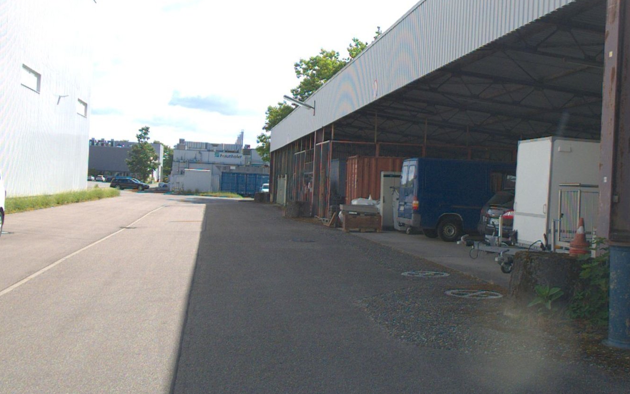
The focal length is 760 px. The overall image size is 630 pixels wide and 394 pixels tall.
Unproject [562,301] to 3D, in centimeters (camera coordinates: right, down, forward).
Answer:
(278, 112, 860)

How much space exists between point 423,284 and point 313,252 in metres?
5.38

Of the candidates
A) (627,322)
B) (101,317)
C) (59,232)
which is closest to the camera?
(627,322)

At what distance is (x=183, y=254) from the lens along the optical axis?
16025 millimetres

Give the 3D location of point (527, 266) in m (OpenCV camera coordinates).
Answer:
(2.47, 0.77, 8.86)

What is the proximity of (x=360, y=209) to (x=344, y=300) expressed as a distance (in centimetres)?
1495

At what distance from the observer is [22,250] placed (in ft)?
51.7

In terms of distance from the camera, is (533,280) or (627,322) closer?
(627,322)

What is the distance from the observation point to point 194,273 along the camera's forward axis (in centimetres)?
1290

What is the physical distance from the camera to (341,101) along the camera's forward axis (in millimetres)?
28148

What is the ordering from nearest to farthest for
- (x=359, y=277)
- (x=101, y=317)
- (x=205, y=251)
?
(x=101, y=317)
(x=359, y=277)
(x=205, y=251)

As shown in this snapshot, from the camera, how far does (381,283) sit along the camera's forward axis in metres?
12.1

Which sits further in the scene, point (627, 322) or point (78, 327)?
point (78, 327)

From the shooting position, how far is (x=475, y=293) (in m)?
11.0

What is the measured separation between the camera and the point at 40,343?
7348mm

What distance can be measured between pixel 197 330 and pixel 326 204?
942 inches

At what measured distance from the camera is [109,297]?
10.1 m

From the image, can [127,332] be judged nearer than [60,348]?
No

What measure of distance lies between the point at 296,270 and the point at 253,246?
488 centimetres

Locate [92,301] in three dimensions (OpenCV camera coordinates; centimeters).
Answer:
(-287, 128, 985)

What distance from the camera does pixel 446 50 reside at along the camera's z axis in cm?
1566

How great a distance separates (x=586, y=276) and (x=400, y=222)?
47.4ft

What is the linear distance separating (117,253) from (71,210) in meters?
18.9
